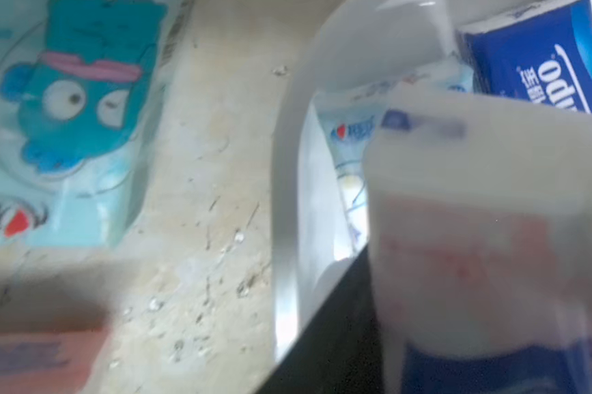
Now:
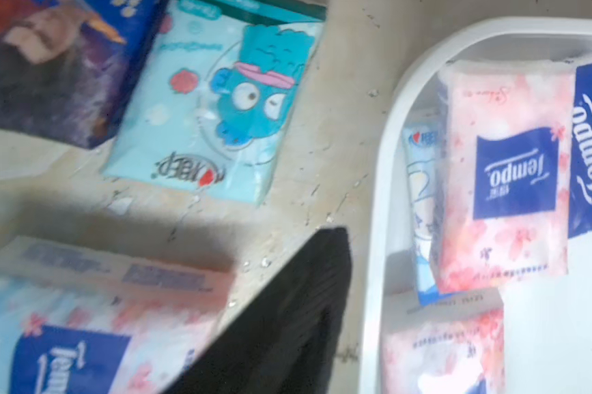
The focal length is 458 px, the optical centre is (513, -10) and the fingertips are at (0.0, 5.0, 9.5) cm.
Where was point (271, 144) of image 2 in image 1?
[118, 162]
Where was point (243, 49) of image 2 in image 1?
[50, 32]
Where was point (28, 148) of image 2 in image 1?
out of view
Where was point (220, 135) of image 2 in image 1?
[29, 161]
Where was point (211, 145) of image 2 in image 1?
[16, 177]
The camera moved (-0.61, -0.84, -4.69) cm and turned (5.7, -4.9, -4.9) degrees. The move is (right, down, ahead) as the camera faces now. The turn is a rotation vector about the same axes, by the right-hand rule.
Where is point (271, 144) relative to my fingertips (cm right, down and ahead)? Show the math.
Same point in image 1: (118, 162)
Lens distortion: small
Without the rotation = (118, 162) rotated by (-5.7, 4.9, 4.9) degrees = (154, 170)
Disparity in x = 154 - 271 = -117 px
Pixels from centre = 154 - 513 = -359 px
Depth = (focal length × move right - pixels from centre × move ahead) / disparity = (458 × (-0.61) - (-359) × (-4.69)) / (-117) = (-279.38 - 1683.71) / (-117) = -1963.09 / (-117) = 16.8 cm
Right of the camera ≈ -8.9 cm
Down from the camera ≈ 5.3 cm
From the fingertips = (right, down, depth) - fingertips = (-8.9, 5.3, 16.8) - (0.0, 5.0, 9.5) = (-8.9, 0.3, 7.3) cm
If I closed now, would that point be between the fingertips? no
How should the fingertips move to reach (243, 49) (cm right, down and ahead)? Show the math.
Same point in image 1: (50, 32)
Lens distortion: small
Without the rotation = (50, 32) rotated by (-5.7, 4.9, 4.9) degrees = (116, 38)
Disparity in x = 116 - 243 = -127 px
Pixels from centre = 116 - 513 = -397 px
Depth = (focal length × move right - pixels from centre × move ahead) / disparity = (458 × (-0.61) - (-397) × (-4.69)) / (-127) = (-279.38 - 1861.93) / (-127) = -2141.31 / (-127) = 16.9 cm
Right of the camera ≈ -10.0 cm
Down from the camera ≈ 2.0 cm
From the fingertips = (right, down, depth) - fingertips = (-10.0, 2.0, 16.9) - (0.0, 5.0, 9.5) = (-10.0, -3.0, 7.4) cm
If I closed now, would that point be between the fingertips? no
